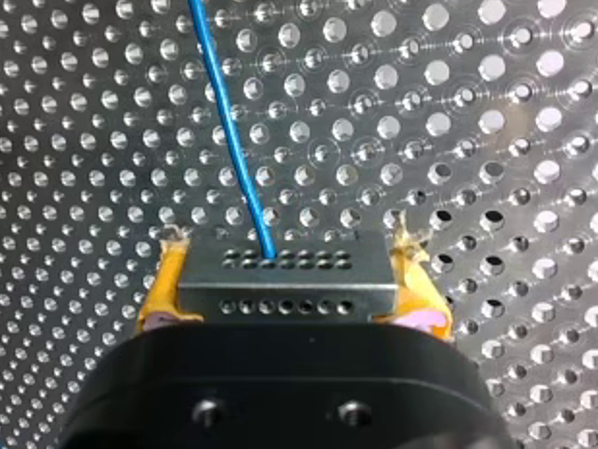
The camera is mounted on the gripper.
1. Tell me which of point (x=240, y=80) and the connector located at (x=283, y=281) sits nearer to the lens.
The connector located at (x=283, y=281)
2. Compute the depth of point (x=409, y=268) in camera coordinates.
126 mm
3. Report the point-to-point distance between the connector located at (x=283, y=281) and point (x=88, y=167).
226 mm
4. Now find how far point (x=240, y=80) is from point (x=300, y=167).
47 mm
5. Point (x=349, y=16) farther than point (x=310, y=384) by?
157 mm
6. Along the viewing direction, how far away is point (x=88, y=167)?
309 mm
